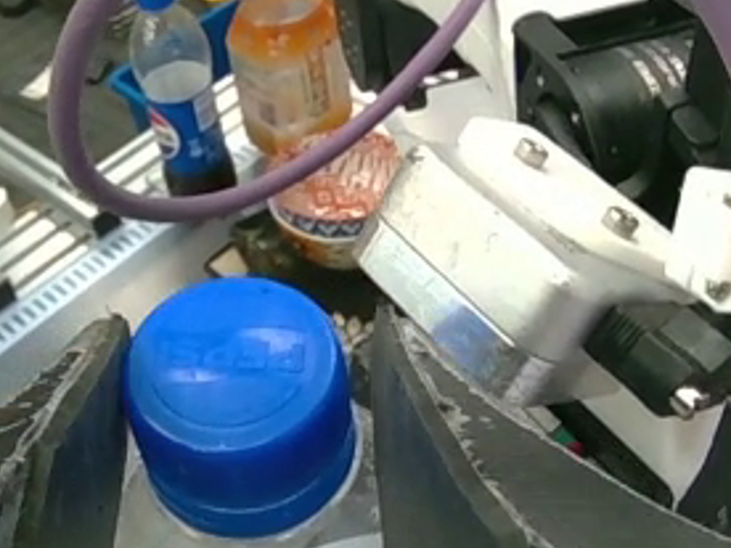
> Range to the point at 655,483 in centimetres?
The picture puts the point at 655,483 at a depth of 19.7 centimeters.
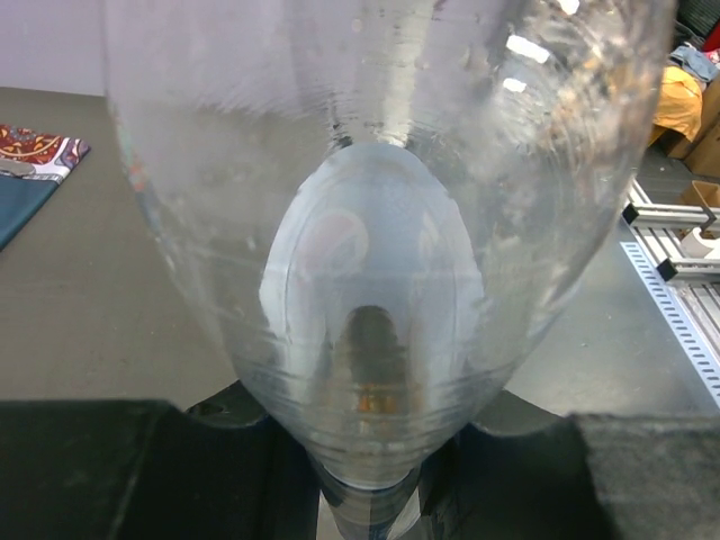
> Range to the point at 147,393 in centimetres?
The picture puts the point at 147,393 at a depth of 44.1 centimeters.
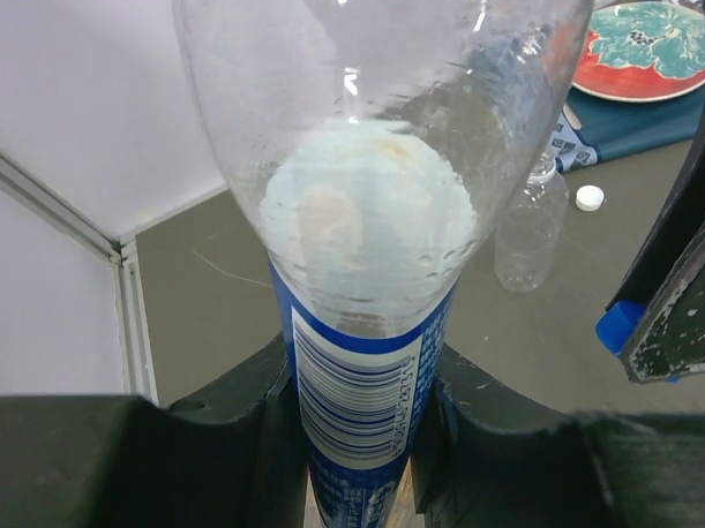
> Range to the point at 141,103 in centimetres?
The picture puts the point at 141,103 at a depth of 62.9 centimeters.
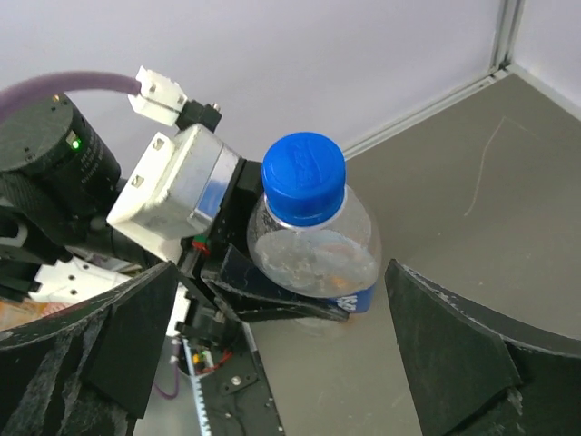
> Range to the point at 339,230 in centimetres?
The picture puts the point at 339,230 at a depth of 15.6 centimeters.
